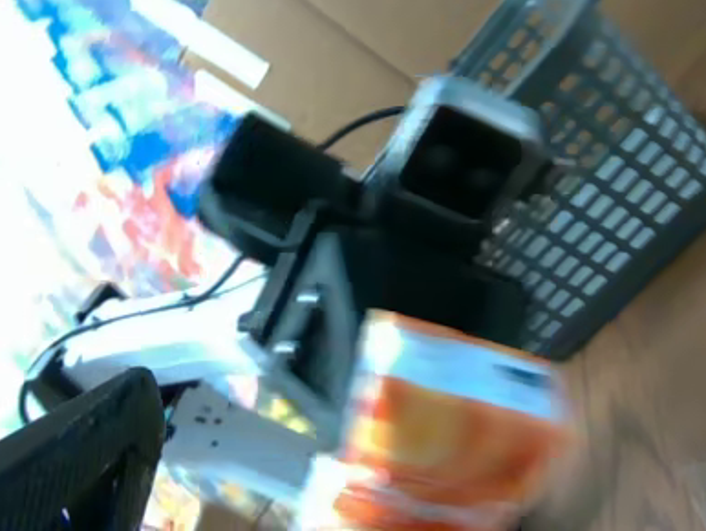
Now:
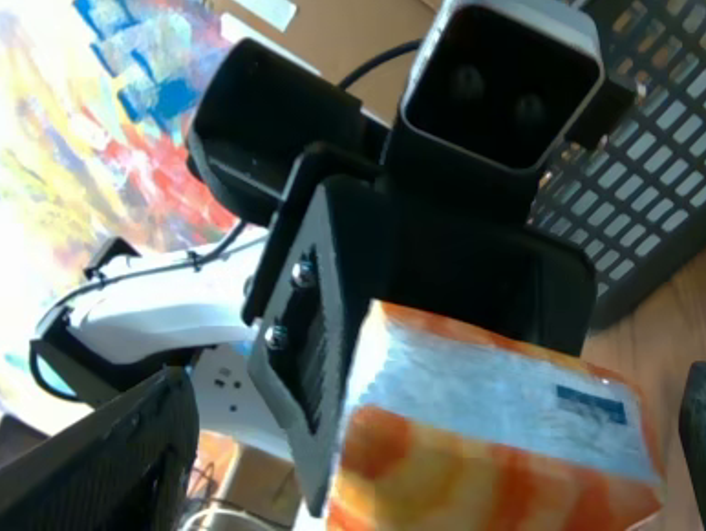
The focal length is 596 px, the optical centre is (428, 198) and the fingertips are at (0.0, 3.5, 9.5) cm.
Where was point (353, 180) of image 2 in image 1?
[351, 228]
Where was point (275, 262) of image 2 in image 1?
[285, 292]
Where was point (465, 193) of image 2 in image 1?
[429, 238]
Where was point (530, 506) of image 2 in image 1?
[485, 436]
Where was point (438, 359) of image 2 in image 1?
[426, 347]
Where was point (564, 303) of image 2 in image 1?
[507, 322]
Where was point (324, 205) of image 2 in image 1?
[334, 247]
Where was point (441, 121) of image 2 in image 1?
[421, 184]
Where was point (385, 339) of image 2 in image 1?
[394, 333]
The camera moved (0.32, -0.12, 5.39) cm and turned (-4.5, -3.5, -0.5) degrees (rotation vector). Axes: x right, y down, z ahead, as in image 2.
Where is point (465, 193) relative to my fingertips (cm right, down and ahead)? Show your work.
Same point in image 1: (429, 238)
Lens distortion: small
With the camera's turn undone = (429, 238) rotated by (4.5, 3.5, 0.5) degrees = (465, 191)
Shift in y = 191 - 193 = -2 px, too small to triangulate
Depth by eye ≈ 17.6 cm
Right of the camera = (x - centre x) × depth / focal length = (465 - 428) × 17.6 / 596 = 1.1 cm
Down from the camera = (y - centre y) × depth / focal length = (193 - 198) × 17.6 / 596 = -0.1 cm
From the fingertips = (right, down, depth) - fingertips = (1.1, -0.1, 17.6) - (0.0, 3.5, 9.5) = (1.1, -3.6, 8.1) cm
Would the fingertips close on that exact spot? no
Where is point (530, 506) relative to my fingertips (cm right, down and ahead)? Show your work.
Same point in image 1: (485, 436)
Lens distortion: small
With the camera's turn undone = (485, 436) rotated by (4.5, 3.5, 0.5) degrees = (518, 385)
Shift in y = 385 - 506 = -121 px
Pixels from centre = 385 - 198 = 187 px
Depth = (focal length × move down - pixels from centre × move ahead) / shift = (596 × (-0.12) - 187 × 5.39) / (-121) = (-71.52 - 1007.93) / (-121) = -1079.45 / (-121) = 8.9 cm
Right of the camera = (x - centre x) × depth / focal length = (530 - 428) × 8.9 / 596 = 1.5 cm
Down from the camera = (y - centre y) × depth / focal length = (506 - 198) × 8.9 / 596 = 4.6 cm
From the fingertips = (right, down, depth) - fingertips = (1.5, 4.6, 8.9) - (0.0, 3.5, 9.5) = (1.5, 1.1, -0.6) cm
Would the fingertips close on that exact spot? yes
